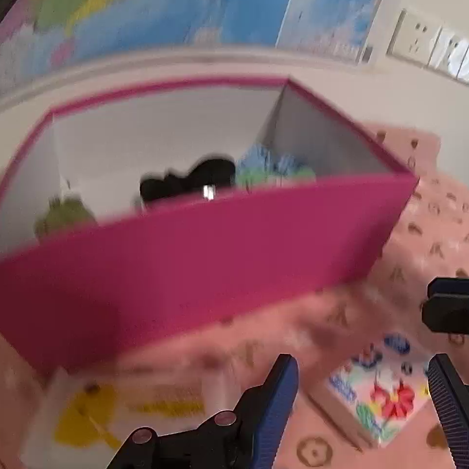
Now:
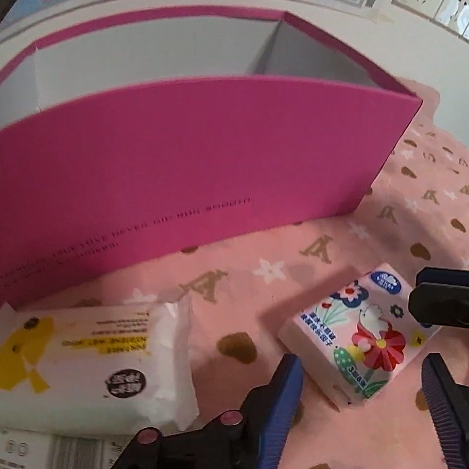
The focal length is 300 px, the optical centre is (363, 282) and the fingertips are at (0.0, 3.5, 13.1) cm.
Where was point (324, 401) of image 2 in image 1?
[350, 446]
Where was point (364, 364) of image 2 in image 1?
[381, 416]
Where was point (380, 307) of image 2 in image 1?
[392, 367]
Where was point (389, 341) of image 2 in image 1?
[401, 394]
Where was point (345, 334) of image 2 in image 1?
[365, 392]
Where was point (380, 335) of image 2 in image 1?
[393, 390]
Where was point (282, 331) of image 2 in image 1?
[313, 392]
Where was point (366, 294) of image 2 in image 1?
[380, 356]
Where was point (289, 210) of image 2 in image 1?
[310, 277]
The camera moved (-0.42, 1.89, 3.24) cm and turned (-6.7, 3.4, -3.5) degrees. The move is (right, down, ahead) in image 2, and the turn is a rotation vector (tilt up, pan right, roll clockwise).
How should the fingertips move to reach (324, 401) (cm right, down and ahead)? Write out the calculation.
Same point in image 1: (350, 446)
Lens distortion: too large to triangulate
Estimated depth ≈ 13.9 cm
Right of the camera ≈ -1.9 cm
Down from the camera ≈ 5.9 cm
From the fingertips = (right, down, depth) - fingertips = (-1.9, 5.9, 13.9) - (0.0, 3.5, 13.1) = (-1.9, 2.4, 0.8) cm
Between the fingers? no
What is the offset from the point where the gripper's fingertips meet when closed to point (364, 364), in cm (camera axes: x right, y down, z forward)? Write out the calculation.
Same point in image 1: (381, 416)
Lens distortion: too large to triangulate
Estimated depth ≈ 13.2 cm
Right of the camera = (x - centre x) * depth / focal length = (364 - 363) * 13.2 / 300 = 0.0 cm
Down from the camera = (y - centre y) * depth / focal length = (364 - 282) * 13.2 / 300 = 3.6 cm
From the fingertips = (right, down, depth) - fingertips = (0.0, 3.6, 13.2) - (0.0, 3.5, 13.1) = (0.0, 0.1, 0.1) cm
Between the fingers? yes
